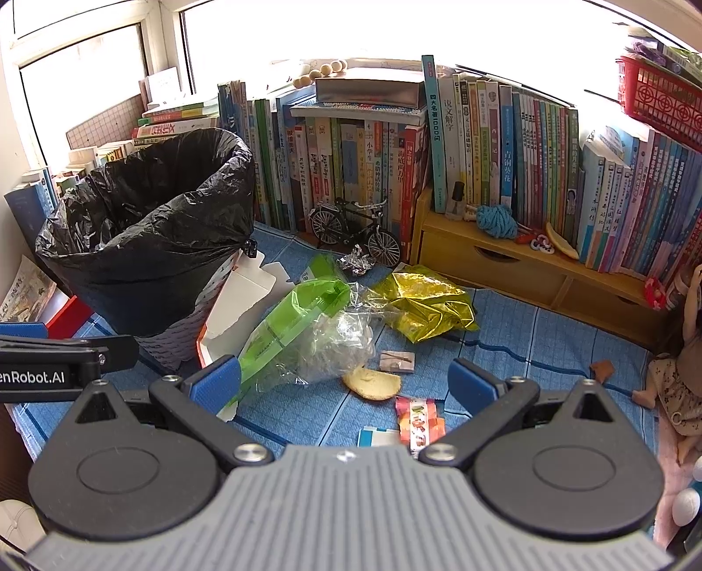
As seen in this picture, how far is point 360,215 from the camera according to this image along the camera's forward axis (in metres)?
0.53

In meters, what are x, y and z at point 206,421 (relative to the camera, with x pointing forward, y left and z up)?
(0.064, 0.032, -0.032)

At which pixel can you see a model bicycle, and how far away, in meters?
(356, 229), 0.550 meters

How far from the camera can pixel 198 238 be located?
26.1 cm

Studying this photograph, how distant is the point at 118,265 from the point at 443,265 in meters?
0.44

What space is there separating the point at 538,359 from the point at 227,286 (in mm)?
414

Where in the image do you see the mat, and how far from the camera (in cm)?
[527,352], 40.4 cm

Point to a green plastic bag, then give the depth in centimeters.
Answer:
[299, 316], 29.4 centimeters

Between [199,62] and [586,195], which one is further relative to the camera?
[199,62]

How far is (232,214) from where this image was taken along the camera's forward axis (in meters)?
0.28

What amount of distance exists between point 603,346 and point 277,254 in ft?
1.87

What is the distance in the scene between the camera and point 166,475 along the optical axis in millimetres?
43

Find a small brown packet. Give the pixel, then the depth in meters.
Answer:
[397, 363], 0.395 meters

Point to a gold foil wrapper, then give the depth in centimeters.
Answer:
(421, 303), 43.4 centimeters

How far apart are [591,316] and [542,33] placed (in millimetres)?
535

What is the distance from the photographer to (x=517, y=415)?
0.220ft

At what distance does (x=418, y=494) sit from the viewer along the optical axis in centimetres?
4.3

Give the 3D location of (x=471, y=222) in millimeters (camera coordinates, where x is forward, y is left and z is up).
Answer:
(483, -195, 88)

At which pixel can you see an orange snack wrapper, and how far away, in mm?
(419, 422), 319 mm

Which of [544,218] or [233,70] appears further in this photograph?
[233,70]

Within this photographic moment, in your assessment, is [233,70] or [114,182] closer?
[114,182]

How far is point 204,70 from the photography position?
2.424 ft

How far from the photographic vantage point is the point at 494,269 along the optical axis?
1.540 feet
